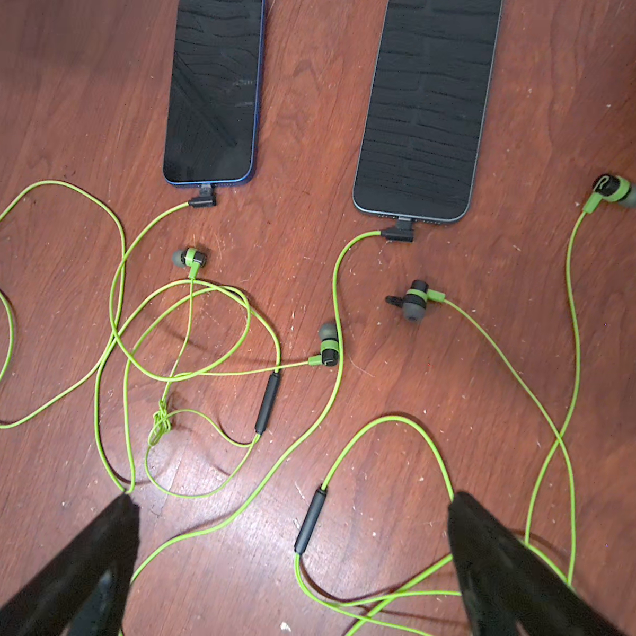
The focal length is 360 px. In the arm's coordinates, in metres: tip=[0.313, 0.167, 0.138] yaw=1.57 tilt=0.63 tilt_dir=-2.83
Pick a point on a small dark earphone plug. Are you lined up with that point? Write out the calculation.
Small dark earphone plug: at (419, 294)
Where the gripper would land, going straight down: (340, 431)
Error right in the image ≈ 0.047 m
Error up in the image ≈ 0.075 m
Image right, in the arm's axes = (cos(yaw), sin(yaw)) = (cos(1.57), sin(1.57)) = (0.001, 1.000)
Image up, in the arm's axes = (-sin(yaw), cos(yaw)) = (-1.000, 0.001)
Move = error right × image right + error up × image up = 0.047 × (0.001, 1.000) + 0.075 × (-1.000, 0.001) = (-0.075, 0.047) m
Target = tip + move = (0.313, 0.167) + (-0.075, 0.047) = (0.238, 0.214) m
Length of the move = √((-0.075)² + 0.047²) = 0.089 m
Lined up (within 0.02 m)? 0.089 ≥ 0.02, so no
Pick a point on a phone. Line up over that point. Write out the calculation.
Phone: at (436, 45)
Where the gripper would land, going straight down: (340, 431)
Error right in the image ≈ 0.063 m
Error up in the image ≈ 0.226 m
Image right, in the arm's axes = (cos(yaw), sin(yaw)) = (cos(1.57), sin(1.57)) = (0.001, 1.000)
Image up, in the arm's axes = (-sin(yaw), cos(yaw)) = (-1.000, 0.001)
Move = error right × image right + error up × image up = 0.063 × (0.001, 1.000) + 0.226 × (-1.000, 0.001) = (-0.226, 0.063) m
Target = tip + move = (0.313, 0.167) + (-0.226, 0.063) = (0.087, 0.230) m
Length of the move = √((-0.226)² + 0.063²) = 0.235 m
Lined up to begin with (within 0.02 m)? 0.235 ≥ 0.02, so no
